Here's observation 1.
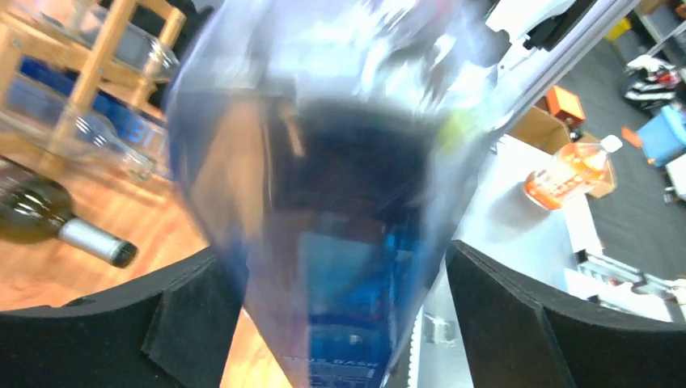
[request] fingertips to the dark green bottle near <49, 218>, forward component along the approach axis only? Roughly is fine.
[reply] 12 centimeters.
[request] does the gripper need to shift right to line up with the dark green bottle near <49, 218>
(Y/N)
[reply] N.
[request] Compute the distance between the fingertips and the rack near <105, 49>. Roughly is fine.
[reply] 42 centimeters.
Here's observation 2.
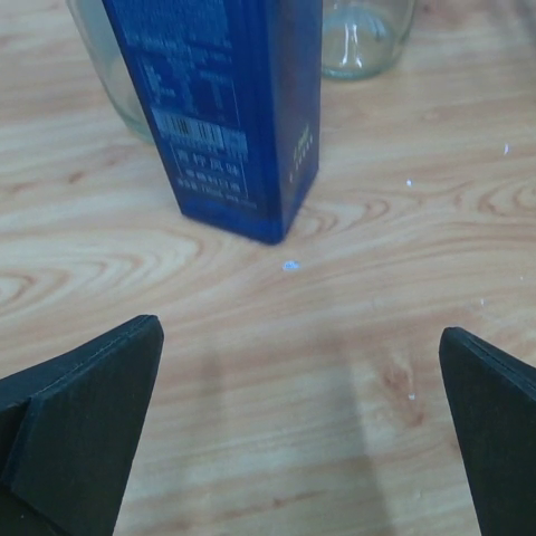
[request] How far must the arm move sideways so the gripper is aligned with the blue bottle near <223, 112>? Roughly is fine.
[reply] 3 centimeters left.
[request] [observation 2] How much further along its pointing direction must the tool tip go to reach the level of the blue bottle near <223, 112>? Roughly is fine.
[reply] 8 centimeters.
